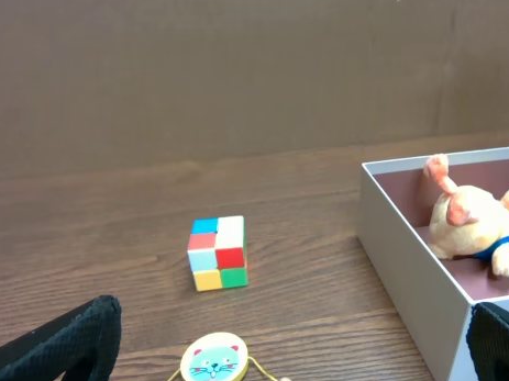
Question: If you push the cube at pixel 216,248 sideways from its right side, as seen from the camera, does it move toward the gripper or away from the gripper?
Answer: away from the gripper

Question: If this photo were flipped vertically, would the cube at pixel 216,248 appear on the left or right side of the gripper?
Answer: left

